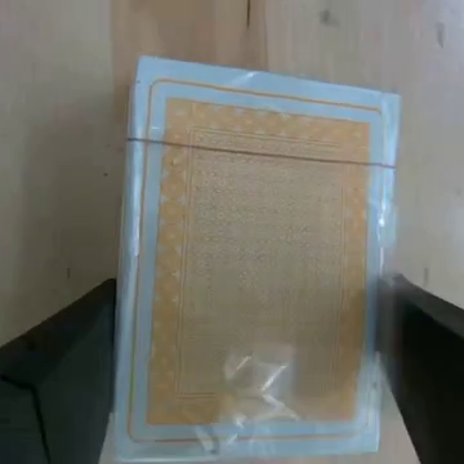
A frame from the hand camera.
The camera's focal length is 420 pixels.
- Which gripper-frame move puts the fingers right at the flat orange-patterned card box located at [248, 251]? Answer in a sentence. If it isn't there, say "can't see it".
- In gripper coordinates, the offset from the fingertips to the flat orange-patterned card box located at [248, 251] is 4 mm left, 23 mm up and 21 mm back.
